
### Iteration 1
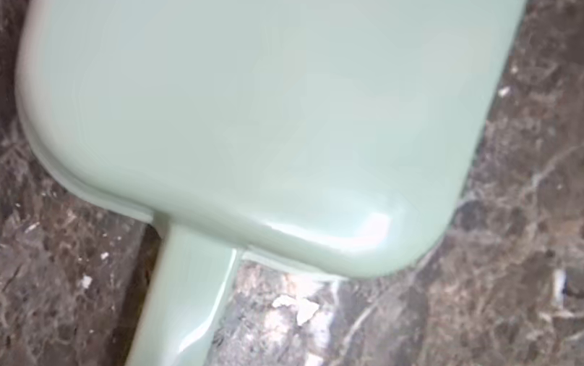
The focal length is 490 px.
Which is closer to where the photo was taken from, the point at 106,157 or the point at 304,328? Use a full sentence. Comparing the point at 106,157 and the point at 304,328, the smaller distance from the camera belongs to the point at 106,157.
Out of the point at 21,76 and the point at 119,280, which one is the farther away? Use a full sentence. Of the point at 21,76 and the point at 119,280, the one with the larger depth is the point at 119,280.
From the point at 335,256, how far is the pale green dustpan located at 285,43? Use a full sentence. The actual distance between the point at 335,256 and the pale green dustpan located at 285,43 is close to 4.7cm.
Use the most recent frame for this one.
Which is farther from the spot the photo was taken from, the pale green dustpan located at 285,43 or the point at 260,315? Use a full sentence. Ranking the pale green dustpan located at 285,43 and the point at 260,315 by depth, the farther comes out as the point at 260,315.

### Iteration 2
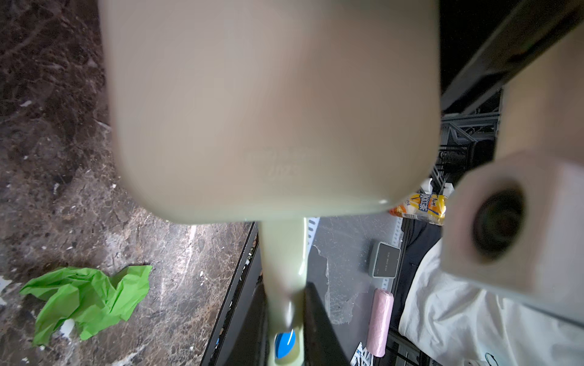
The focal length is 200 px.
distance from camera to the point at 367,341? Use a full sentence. By my estimate, the point at 367,341 is 50.6cm from the camera.
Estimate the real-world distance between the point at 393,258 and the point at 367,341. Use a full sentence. The real-world distance between the point at 393,258 and the point at 367,341 is approximately 20.2cm.

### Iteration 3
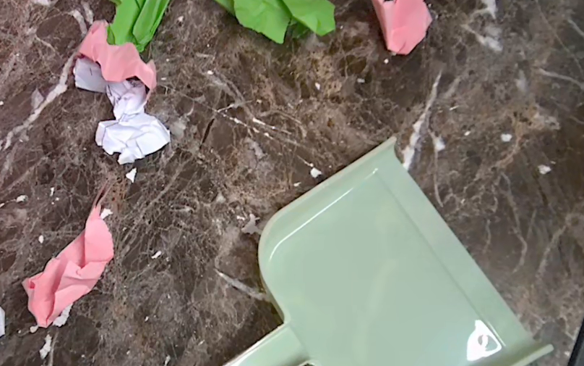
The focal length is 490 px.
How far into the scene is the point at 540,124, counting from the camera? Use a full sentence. In this image, the depth of the point at 540,124 is roughly 34.0cm.

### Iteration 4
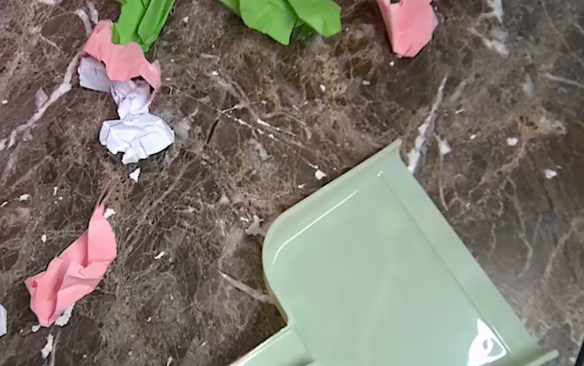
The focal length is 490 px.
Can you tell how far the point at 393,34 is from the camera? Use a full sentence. The scene depth at the point at 393,34 is 33.8cm.
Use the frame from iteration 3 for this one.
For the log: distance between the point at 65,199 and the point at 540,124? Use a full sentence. The direct distance between the point at 65,199 and the point at 540,124 works out to 29.0cm.
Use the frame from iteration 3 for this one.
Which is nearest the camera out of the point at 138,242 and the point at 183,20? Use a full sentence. Checking the point at 138,242 against the point at 183,20, the one with less depth is the point at 138,242.
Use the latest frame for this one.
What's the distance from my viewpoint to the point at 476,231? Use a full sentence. Seen from the camera, the point at 476,231 lies at a depth of 30.7cm.
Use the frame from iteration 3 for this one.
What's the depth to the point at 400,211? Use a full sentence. The scene depth at the point at 400,211 is 30.4cm.
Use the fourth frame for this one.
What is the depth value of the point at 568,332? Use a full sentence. The distance between the lens and the point at 568,332 is 29.3cm.
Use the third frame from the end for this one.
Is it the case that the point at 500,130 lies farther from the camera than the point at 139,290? no
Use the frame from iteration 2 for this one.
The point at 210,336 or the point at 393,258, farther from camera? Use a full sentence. Between the point at 393,258 and the point at 210,336, the one that lies farther from the camera is the point at 393,258.
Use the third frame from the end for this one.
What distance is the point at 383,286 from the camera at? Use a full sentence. By my estimate, the point at 383,286 is 54.9cm from the camera.
